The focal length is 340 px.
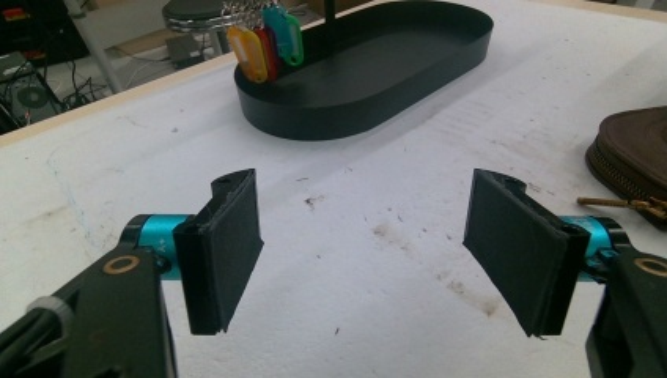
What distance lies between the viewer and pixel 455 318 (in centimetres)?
15.6

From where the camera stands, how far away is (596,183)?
21.6 centimetres

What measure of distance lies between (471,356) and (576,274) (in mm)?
91

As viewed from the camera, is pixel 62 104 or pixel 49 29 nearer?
pixel 62 104

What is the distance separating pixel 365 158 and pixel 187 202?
4.93 inches

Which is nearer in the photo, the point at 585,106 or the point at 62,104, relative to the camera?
the point at 585,106

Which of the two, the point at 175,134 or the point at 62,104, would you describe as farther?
the point at 62,104

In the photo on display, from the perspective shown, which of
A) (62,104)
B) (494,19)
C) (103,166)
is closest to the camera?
(103,166)

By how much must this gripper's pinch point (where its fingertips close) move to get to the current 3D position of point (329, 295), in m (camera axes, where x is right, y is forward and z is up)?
(-0.012, 0.055, -0.046)

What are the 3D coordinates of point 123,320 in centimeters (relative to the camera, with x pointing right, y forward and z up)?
(-3.2, 5.3, -2.1)

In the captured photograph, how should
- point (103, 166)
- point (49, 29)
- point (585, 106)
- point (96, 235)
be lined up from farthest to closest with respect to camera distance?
point (49, 29) > point (585, 106) > point (103, 166) > point (96, 235)

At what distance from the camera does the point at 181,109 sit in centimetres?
32.0

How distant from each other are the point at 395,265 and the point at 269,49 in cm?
22.7

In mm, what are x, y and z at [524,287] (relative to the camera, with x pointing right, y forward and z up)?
(46, 80, -24)

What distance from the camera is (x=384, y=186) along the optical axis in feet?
0.73

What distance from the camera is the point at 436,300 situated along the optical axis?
6.42 inches

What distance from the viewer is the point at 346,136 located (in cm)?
26.8

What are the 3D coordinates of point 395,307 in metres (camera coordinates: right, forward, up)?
(0.030, 0.161, -0.057)

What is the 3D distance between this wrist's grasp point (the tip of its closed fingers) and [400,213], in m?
0.10

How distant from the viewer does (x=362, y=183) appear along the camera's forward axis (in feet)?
0.75

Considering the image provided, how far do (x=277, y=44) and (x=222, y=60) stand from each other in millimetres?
166

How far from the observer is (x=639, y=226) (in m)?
0.19

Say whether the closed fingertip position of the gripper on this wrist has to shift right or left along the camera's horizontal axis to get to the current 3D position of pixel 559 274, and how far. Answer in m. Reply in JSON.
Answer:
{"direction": "right", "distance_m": 0.037}

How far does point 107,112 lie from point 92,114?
0.61 inches

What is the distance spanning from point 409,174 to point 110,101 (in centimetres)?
30.8

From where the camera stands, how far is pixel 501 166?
23.2 cm

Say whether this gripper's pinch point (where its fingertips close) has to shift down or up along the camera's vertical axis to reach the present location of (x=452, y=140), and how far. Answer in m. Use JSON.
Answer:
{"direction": "up", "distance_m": 0.042}
